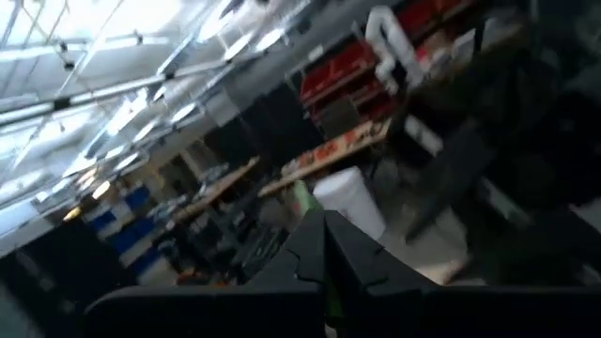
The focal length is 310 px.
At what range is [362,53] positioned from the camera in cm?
366.1

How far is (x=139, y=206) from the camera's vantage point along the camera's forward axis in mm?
4612

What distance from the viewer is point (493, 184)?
0.195 m

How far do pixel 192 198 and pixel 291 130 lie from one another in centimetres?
170.7

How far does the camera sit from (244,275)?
2.500 meters

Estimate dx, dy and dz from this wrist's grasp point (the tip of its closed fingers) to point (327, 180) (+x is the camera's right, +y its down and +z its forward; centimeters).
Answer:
(21.4, 6.2, 264.4)

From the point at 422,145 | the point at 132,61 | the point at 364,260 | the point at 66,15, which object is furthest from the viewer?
the point at 132,61

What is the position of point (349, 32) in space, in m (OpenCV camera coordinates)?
(0.591, -1.739, 3.777)

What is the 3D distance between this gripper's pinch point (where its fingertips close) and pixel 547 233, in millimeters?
134

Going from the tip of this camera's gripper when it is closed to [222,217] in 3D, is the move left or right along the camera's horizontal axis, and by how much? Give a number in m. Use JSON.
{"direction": "left", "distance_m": 0.949}

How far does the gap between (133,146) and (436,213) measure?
5.717 metres

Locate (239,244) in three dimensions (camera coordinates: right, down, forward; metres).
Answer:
(-0.719, 0.839, 3.498)

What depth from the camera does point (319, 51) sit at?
13.328 ft

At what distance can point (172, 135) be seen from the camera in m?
5.352

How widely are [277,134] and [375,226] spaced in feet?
8.059

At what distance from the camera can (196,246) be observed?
12.066 ft

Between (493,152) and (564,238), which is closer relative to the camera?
(564,238)

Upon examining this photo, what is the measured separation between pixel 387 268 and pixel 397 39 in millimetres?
2413

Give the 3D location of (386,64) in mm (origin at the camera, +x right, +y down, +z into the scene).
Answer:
(633, -810, 2283)

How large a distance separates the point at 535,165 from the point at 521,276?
68mm

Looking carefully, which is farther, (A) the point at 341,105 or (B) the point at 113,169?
(B) the point at 113,169

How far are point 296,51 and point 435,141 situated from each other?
4980mm

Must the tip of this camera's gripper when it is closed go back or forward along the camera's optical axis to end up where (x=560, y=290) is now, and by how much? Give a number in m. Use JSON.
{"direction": "back", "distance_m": 0.074}

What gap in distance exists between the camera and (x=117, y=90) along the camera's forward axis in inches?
120.73

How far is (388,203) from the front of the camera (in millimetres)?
3059

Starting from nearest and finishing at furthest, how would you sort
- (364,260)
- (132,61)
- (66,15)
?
(364,260)
(66,15)
(132,61)

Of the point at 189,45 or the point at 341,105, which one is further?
the point at 189,45
